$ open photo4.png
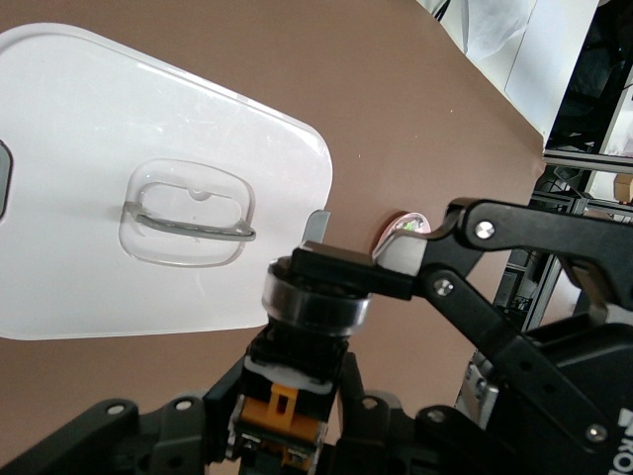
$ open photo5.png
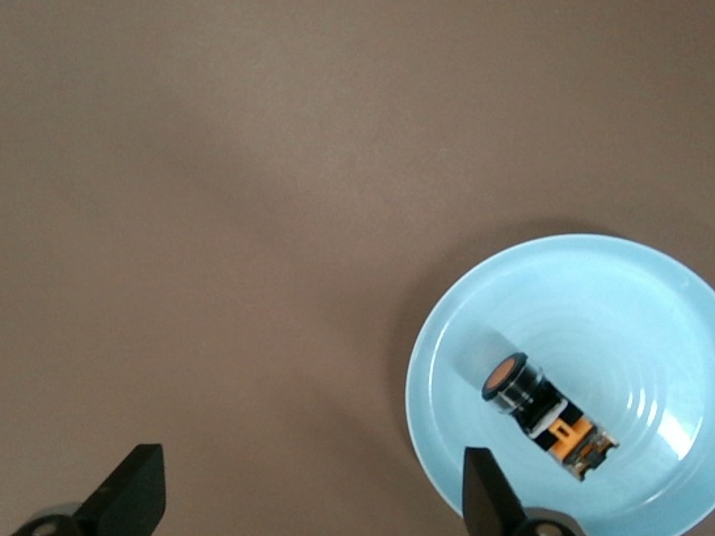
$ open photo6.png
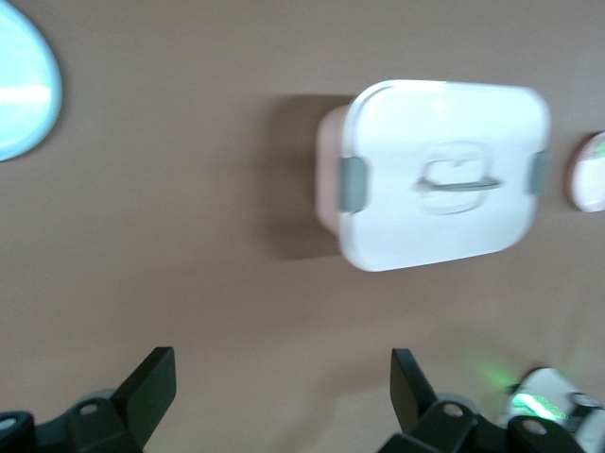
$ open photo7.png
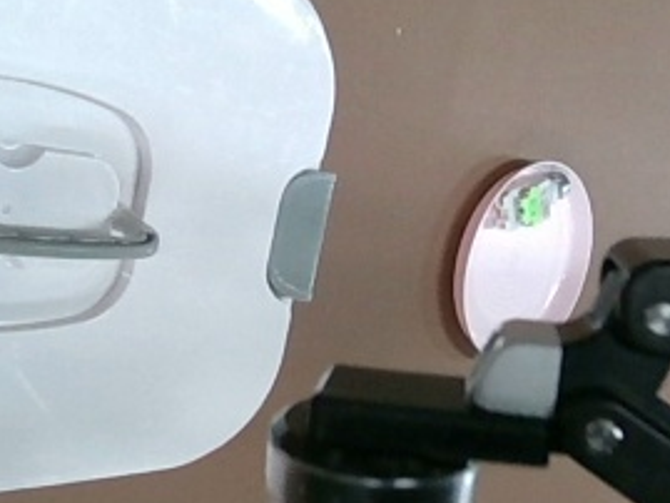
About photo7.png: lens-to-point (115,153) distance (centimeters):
39.0
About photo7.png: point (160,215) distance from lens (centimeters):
41.2
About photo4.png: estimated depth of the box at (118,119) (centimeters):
28.8
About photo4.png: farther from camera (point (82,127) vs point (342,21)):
point (342,21)
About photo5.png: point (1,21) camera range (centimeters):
34.0
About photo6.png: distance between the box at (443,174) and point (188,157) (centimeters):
34.4
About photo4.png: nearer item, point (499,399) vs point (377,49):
point (499,399)
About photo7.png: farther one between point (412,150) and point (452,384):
point (412,150)
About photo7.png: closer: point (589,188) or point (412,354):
point (412,354)
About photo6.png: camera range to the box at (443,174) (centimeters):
48.0
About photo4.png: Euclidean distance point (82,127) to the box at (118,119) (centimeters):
2.5
